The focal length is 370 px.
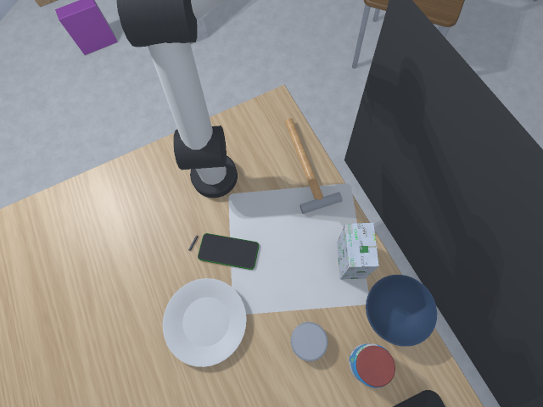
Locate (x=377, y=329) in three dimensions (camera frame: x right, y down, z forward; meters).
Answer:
(0.241, 0.288, 0.841)

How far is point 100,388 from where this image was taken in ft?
2.82

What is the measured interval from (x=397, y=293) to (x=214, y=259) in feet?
1.51

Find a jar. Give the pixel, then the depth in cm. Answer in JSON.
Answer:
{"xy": [372, 365], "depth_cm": 75.9}

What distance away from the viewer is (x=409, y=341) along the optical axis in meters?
0.82

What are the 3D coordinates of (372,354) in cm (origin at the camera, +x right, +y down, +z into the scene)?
(21.1, 31.3, 76.6)

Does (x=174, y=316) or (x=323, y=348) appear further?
(x=174, y=316)

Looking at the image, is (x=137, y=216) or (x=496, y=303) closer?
(x=137, y=216)

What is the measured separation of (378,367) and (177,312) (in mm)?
478

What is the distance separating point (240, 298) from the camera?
89.4 cm

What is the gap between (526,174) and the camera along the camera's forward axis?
856 mm

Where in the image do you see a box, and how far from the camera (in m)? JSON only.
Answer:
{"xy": [357, 251], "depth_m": 0.778}

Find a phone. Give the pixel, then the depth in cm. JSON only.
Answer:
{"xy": [228, 251], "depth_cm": 95.0}

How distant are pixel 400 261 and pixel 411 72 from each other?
0.96 meters

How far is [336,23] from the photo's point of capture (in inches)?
89.97

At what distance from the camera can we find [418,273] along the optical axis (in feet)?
5.57

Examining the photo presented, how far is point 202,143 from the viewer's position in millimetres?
821

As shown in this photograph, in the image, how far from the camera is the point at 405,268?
1.74 m

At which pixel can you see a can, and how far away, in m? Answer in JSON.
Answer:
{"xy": [309, 341], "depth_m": 0.839}

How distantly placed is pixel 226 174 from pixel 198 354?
1.496ft
